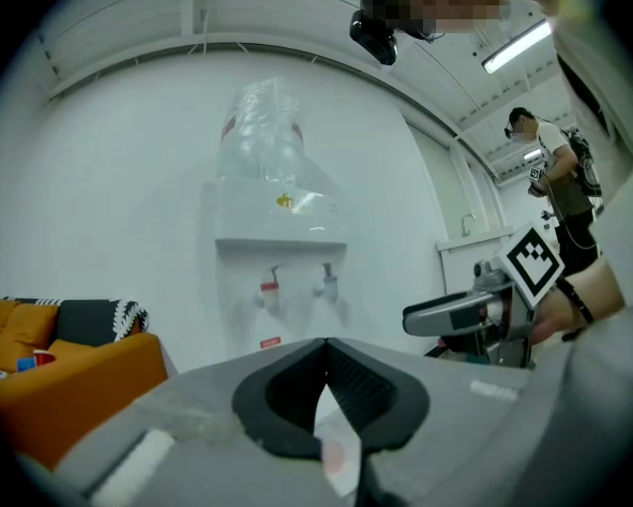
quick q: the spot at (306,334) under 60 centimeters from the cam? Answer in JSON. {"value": true}
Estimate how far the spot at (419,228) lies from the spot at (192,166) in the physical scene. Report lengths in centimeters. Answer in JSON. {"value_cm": 130.1}
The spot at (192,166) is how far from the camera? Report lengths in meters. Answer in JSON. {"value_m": 0.573}
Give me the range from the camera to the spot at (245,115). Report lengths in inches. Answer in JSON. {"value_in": 12.7}
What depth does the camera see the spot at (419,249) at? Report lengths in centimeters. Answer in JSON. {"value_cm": 89.8}
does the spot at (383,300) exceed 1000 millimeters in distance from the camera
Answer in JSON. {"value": false}
